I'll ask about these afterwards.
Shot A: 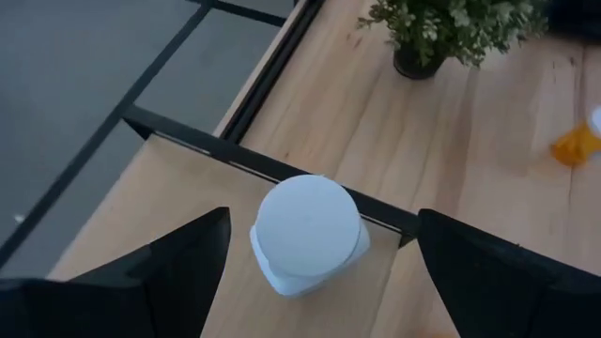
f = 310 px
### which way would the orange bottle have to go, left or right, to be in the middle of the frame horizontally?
left

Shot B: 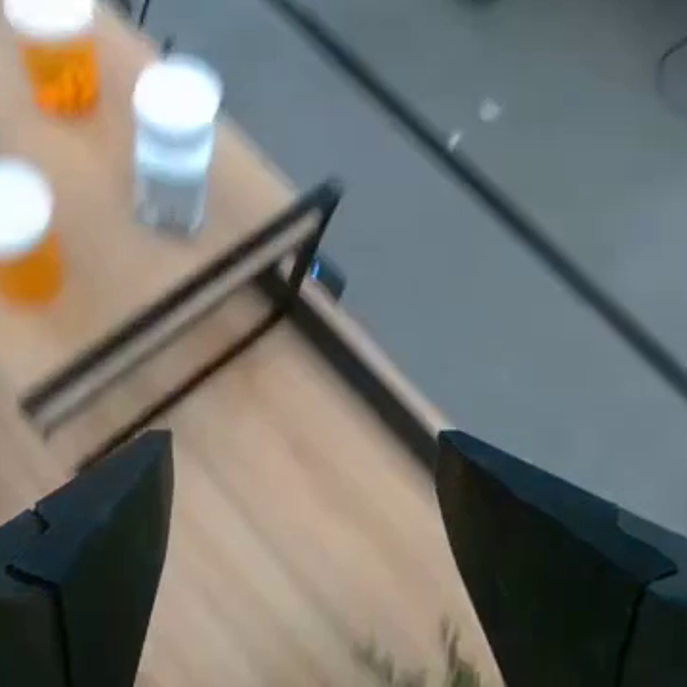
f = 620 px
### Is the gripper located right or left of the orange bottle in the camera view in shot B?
right

